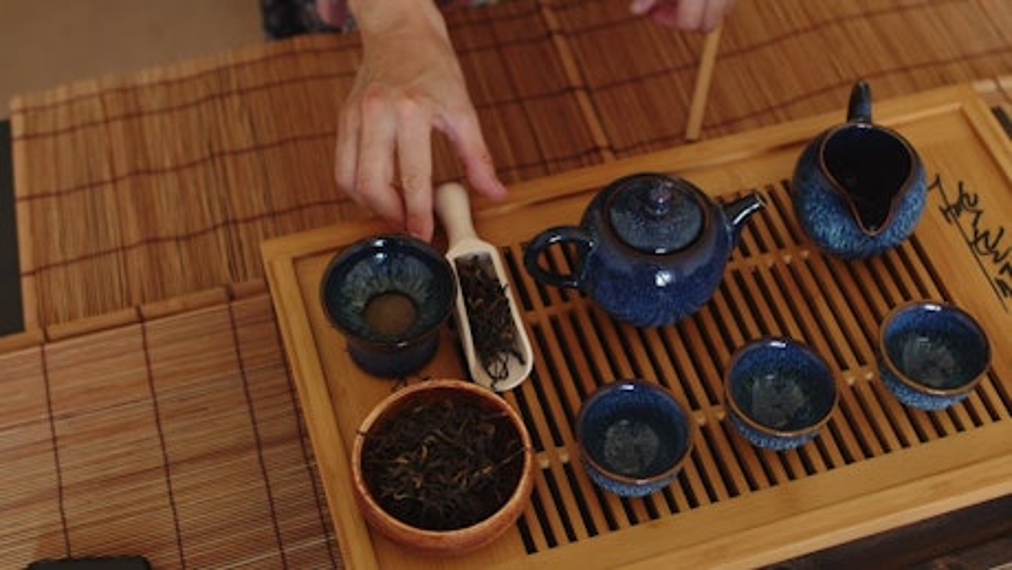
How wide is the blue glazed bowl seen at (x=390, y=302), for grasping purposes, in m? I'd estimate 0.088 meters.
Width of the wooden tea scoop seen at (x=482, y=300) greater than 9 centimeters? no
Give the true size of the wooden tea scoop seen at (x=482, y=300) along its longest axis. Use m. 0.144 meters or so.
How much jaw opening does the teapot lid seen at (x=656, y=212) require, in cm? Around 6.1 centimeters, I'd say.
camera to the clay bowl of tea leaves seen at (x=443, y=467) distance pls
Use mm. Roughly 1063 millimeters.
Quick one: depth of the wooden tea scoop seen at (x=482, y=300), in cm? Close to 116.0 centimeters.
